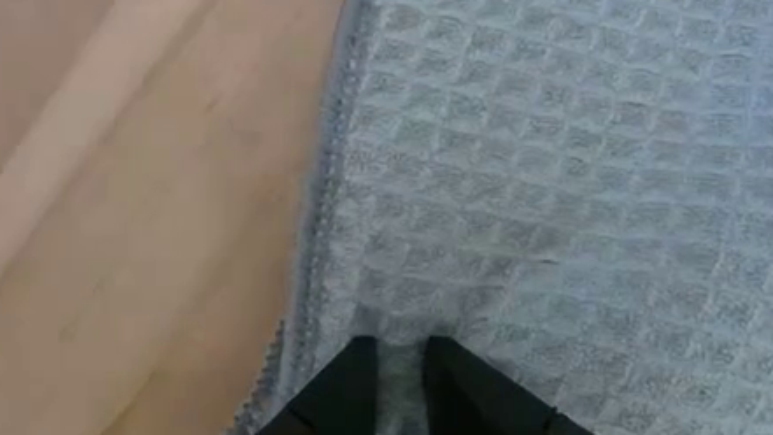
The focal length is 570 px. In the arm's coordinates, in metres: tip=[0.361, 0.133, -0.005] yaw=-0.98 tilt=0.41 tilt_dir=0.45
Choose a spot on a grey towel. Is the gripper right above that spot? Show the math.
Grey towel: pixel (395, 367)
Going straight down, the gripper lands at: (402, 370)
Gap right in the picture: about -0.001 m
Gap up in the picture: about 0.001 m
Picture right, in the arm's axes = (cos(yaw), sin(yaw)) = (cos(-0.98), sin(-0.98)) = (0.557, -0.830)
Picture up, in the arm's axes = (-sin(yaw), cos(yaw)) = (0.830, 0.557)
Move = gap right * picture right + gap up * picture up = -0.001 * (0.557, -0.830) + 0.001 * (0.830, 0.557) = (0.000, 0.001) m
New position = tip + move = (0.361, 0.133) + (0.000, 0.001) = (0.361, 0.134) m
Distance to move = sqrt(0.000^2 + 0.001^2) = 0.001 m
Lined up (within 0.02 m)? 0.001 < 0.02, so yes
